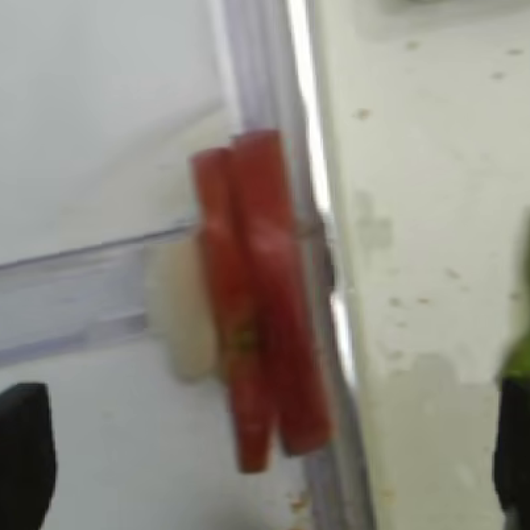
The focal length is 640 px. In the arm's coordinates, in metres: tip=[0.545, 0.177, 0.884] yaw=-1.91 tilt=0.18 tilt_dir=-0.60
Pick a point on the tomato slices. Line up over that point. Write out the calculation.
Tomato slices: pixel (259, 347)
Spot straight below the gripper: (266, 352)
Offset right in the picture ≈ -0.001 m
Offset up in the picture ≈ 0.000 m
Picture right, in the arm's axes = (cos(yaw), sin(yaw)) = (cos(-1.91), sin(-1.91)) = (-0.333, -0.943)
Picture up, in the arm's axes = (-sin(yaw), cos(yaw)) = (0.943, -0.333)
Move = offset right × picture right + offset up × picture up = -0.001 × (-0.333, -0.943) + 0.000 × (0.943, -0.333) = (0.000, 0.001) m
Target = tip + move = (0.545, 0.177) + (0.000, 0.001) = (0.545, 0.178) m
Distance to move = √(0.000² + 0.001²) = 0.001 m
Lined up already (within 0.02 m)? 0.001 < 0.02, so yes
